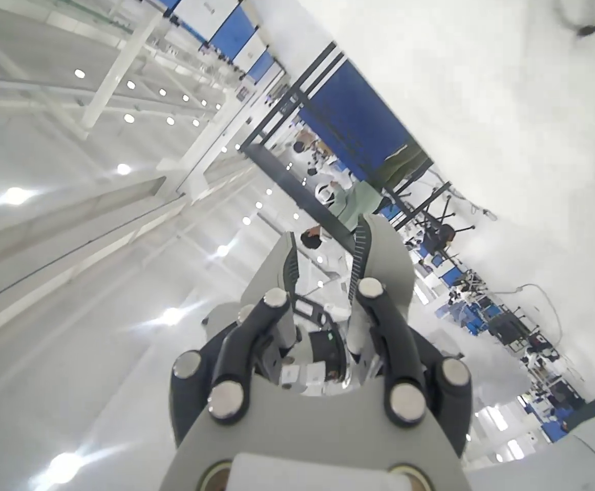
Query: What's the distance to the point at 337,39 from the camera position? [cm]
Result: 40 centimeters
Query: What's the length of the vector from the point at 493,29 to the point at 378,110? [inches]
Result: 59 inches
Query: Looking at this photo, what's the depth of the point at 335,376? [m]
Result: 0.27 meters
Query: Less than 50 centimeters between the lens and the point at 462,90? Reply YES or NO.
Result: YES
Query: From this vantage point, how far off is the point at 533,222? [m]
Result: 0.32 meters
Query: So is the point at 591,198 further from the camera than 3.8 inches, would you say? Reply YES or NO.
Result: YES
